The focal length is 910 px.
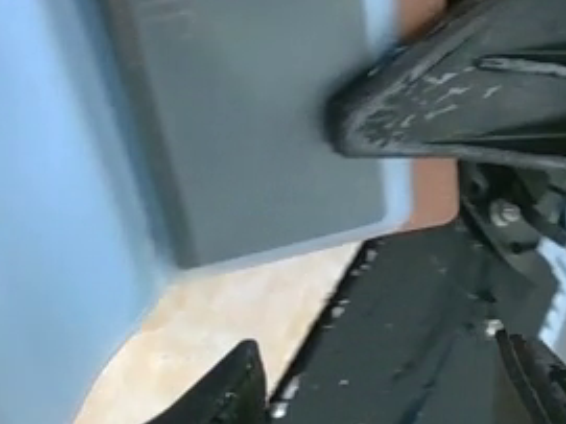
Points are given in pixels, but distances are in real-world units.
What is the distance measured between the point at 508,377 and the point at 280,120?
0.298ft

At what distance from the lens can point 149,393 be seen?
294 mm

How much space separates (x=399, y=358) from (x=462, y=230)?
2.78 inches

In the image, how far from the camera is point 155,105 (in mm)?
193

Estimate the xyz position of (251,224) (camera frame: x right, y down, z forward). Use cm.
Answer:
(-0.7, 0.3, 21.3)

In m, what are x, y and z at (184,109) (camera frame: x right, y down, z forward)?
(-0.020, -0.021, 0.195)

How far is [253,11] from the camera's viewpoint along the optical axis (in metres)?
0.187

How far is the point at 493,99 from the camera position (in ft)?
0.667

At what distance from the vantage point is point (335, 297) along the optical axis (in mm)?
355

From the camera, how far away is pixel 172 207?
0.207 meters

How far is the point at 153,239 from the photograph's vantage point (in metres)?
0.211

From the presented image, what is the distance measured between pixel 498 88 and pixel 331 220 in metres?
0.050

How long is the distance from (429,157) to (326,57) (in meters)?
0.034

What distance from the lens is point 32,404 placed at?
18.0 centimetres

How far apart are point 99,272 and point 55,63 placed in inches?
1.74

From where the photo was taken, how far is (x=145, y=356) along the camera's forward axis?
0.295 metres

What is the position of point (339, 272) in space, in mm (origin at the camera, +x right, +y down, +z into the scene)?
(23, 24, 354)
